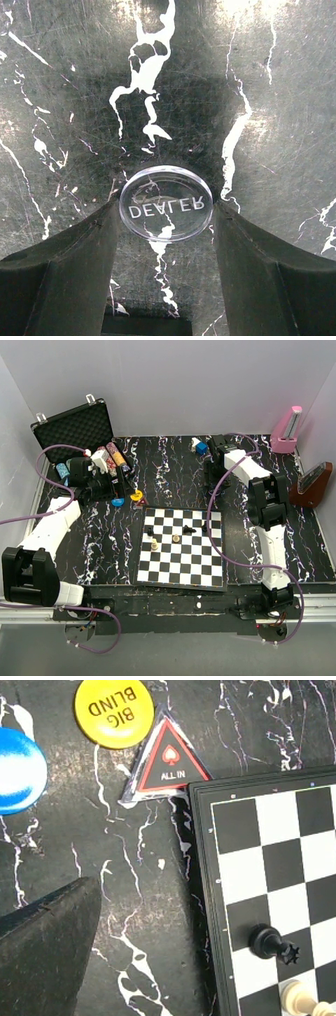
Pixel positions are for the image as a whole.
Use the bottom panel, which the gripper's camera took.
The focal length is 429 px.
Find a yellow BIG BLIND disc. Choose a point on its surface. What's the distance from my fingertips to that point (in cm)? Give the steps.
Where the fingertips would meet: pixel (224, 889), depth ~ 14.9 cm
Yellow BIG BLIND disc: pixel (112, 707), depth ~ 27.1 cm
Forward = object depth - fingertip depth = 27.1 - 14.9 = 12.2 cm
Right of the fingertips ~ -7.3 cm
Down from the fingertips ~ -10.1 cm
Straight-line distance = sqrt(forward**2 + right**2 + down**2) = sqrt(12.2**2 + (-7.3)**2 + (-10.1)**2) = 17.4 cm
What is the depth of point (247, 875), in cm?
30.8
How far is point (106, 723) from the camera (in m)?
0.270
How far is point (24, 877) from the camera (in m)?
0.257
